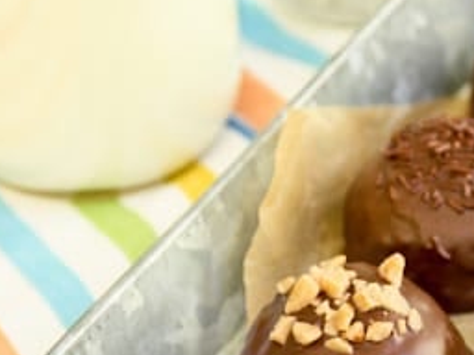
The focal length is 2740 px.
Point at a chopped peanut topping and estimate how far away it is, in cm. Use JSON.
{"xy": [345, 306], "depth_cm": 60.4}
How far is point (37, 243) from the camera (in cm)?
70.0
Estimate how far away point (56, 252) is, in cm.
69.6
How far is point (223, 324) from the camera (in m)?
0.65
